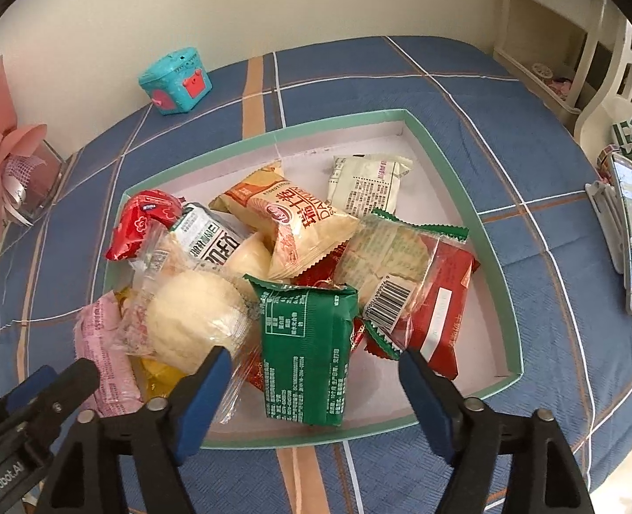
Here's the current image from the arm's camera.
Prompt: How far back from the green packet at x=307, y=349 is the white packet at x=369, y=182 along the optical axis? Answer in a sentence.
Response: Relative to the green packet at x=307, y=349, the white packet at x=369, y=182 is further back by 7.3 cm.

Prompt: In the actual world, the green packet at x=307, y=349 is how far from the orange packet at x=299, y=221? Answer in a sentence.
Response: distance from the green packet at x=307, y=349 to the orange packet at x=299, y=221 is roughly 7.2 cm

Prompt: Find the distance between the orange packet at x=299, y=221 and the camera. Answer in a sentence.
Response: Seen from the camera, the orange packet at x=299, y=221 lies at a depth of 15.3 cm.

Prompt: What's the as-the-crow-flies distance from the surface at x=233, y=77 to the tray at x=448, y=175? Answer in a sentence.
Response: The distance from the surface at x=233, y=77 to the tray at x=448, y=175 is 36.1 cm.

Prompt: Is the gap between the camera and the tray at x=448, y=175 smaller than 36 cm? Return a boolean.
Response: true

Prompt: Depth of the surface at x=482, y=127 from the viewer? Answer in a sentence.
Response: The camera's distance to the surface at x=482, y=127 comes out to 23.2 cm.

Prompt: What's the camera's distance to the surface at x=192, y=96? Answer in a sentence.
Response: The estimated depth of the surface at x=192, y=96 from the camera is 31.6 cm.

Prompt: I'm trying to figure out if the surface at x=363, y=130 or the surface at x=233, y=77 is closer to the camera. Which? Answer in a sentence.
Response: Checking the surface at x=363, y=130 against the surface at x=233, y=77, the one with less depth is the surface at x=363, y=130.

